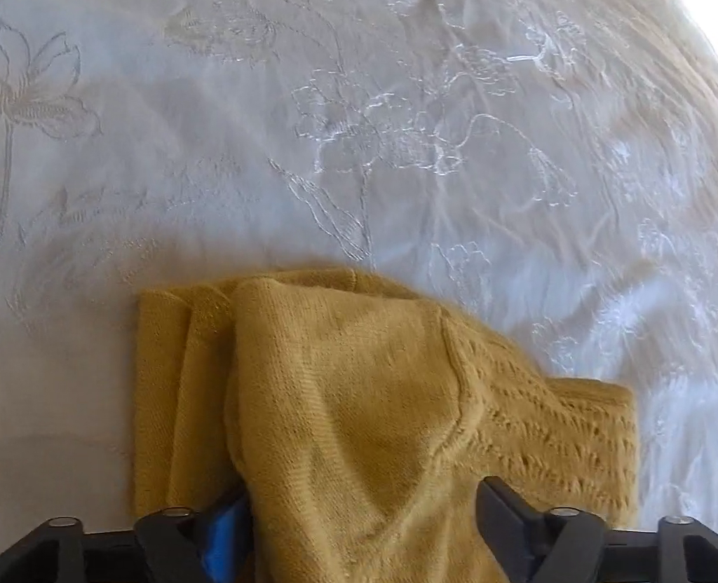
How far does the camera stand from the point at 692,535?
2.89 inches

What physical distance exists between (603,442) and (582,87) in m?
0.34

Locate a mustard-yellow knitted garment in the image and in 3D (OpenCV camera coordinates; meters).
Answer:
(381, 417), at (0.007, 0.038, 0.153)

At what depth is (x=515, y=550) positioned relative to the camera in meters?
0.10

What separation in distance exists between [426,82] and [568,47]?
10.61 inches

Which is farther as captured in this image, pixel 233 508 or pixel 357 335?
pixel 357 335

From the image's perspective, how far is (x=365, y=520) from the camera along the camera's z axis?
137 millimetres

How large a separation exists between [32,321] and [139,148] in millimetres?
70

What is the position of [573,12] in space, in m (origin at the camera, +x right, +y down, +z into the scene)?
(0.249, -0.344, 0.523)

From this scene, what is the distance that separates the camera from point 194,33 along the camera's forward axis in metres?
0.20

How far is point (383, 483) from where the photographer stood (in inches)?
5.67

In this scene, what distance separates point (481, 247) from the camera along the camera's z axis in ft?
0.78

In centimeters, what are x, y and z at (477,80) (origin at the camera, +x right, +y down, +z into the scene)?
(7.2, -13.4, 30.1)

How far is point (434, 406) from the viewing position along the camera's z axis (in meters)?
0.16

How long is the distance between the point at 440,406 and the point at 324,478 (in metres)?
0.05

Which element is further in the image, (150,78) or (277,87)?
(277,87)

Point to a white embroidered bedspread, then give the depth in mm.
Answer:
[309, 108], 215 mm

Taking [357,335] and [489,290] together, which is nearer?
[357,335]

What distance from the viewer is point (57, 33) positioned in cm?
16.3
